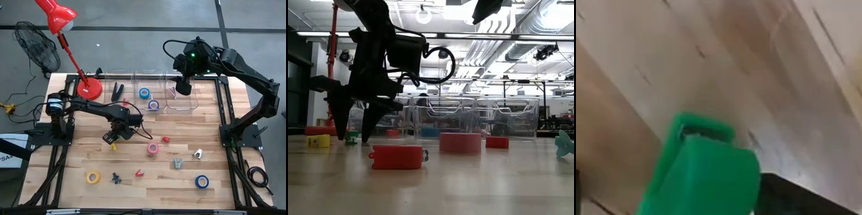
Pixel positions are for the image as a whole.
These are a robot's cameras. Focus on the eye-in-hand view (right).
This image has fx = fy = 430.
the green stapler remover seen at x=694, y=208 to the point at x=607, y=17 straight line (centimetres): 4
camera depth of the green stapler remover seen at x=694, y=208 (centimetres): 9
range to the point at x=676, y=70 (centimetres): 10
